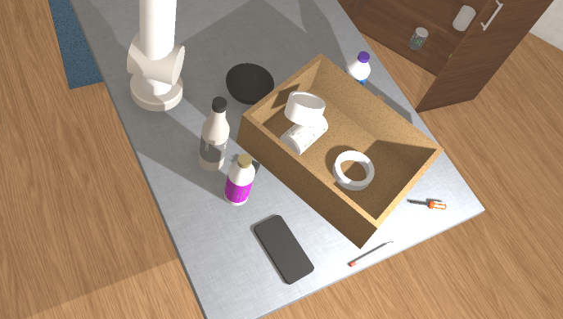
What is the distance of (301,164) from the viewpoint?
1162 millimetres

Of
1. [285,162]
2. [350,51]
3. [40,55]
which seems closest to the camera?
[285,162]

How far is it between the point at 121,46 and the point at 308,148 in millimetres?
563

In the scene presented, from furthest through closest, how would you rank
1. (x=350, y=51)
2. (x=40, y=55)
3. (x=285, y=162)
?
1. (x=40, y=55)
2. (x=350, y=51)
3. (x=285, y=162)

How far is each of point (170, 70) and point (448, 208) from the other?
76.6 cm

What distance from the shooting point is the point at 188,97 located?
1.346m

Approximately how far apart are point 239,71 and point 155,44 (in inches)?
11.30

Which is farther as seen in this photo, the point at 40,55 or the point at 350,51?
the point at 40,55

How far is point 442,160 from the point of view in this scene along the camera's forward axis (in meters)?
1.398

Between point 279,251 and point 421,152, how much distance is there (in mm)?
444

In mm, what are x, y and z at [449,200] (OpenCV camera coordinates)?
(436, 107, 1333)

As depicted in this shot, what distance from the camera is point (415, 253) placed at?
225.5 cm

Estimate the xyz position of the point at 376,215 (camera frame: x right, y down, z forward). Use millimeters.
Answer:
(231, 137, 1265)

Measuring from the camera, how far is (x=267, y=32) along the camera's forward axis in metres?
1.522

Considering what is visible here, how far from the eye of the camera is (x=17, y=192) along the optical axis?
2069 millimetres

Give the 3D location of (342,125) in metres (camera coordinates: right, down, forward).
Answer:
(0.164, -0.091, 1.391)

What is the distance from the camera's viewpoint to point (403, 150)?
1345 millimetres

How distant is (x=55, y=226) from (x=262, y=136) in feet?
3.953

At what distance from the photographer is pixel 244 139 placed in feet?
4.149

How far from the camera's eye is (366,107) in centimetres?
134.0

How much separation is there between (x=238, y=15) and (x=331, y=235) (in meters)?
0.719

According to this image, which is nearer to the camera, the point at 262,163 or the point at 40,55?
the point at 262,163
